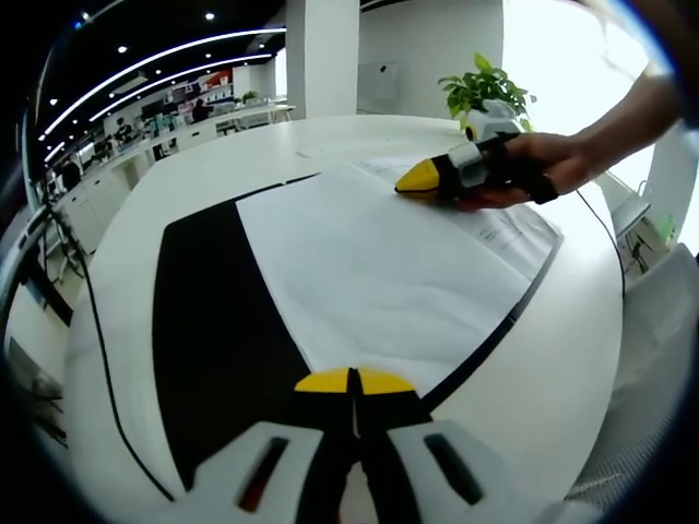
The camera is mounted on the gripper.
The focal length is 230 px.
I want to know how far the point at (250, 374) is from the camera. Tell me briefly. The depth is 0.116 m.
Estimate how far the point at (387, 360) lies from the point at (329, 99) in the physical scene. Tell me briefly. 2.999 m
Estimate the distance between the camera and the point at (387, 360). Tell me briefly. Estimated at 0.125 m.
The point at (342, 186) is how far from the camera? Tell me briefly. Estimated at 0.290 m.
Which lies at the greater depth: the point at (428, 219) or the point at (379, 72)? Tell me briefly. The point at (379, 72).
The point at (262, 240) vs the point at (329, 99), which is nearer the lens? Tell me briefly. The point at (262, 240), by the look of it.
